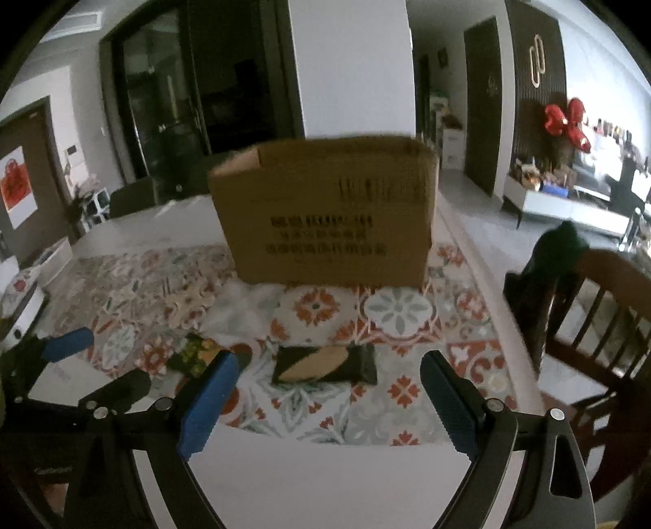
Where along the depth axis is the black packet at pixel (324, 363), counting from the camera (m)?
0.207m
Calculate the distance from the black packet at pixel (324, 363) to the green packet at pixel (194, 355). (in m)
0.134m
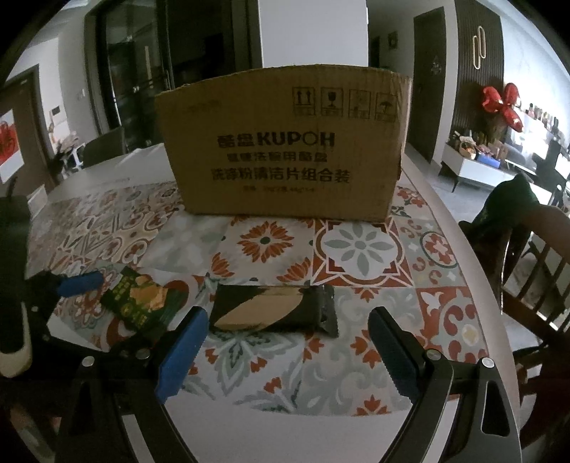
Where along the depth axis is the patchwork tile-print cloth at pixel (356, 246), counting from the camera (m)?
0.198m
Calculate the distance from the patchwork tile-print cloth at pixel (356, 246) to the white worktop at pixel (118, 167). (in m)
0.682m
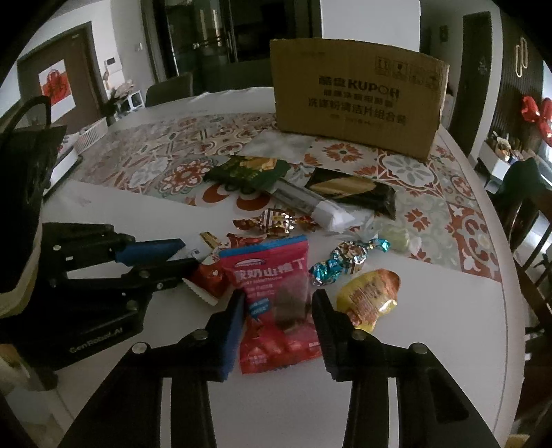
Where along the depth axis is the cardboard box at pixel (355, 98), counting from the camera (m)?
0.214m
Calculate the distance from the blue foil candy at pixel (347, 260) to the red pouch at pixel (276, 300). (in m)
0.055m
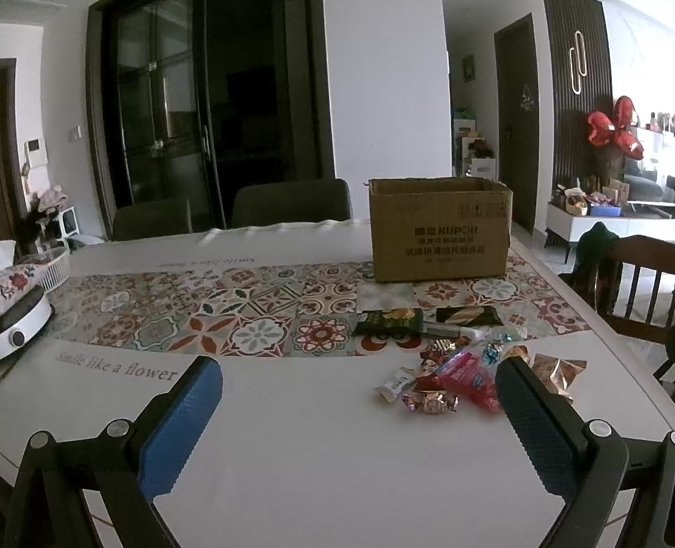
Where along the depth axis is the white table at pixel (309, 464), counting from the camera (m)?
0.255m
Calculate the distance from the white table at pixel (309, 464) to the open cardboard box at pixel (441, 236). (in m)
0.383m
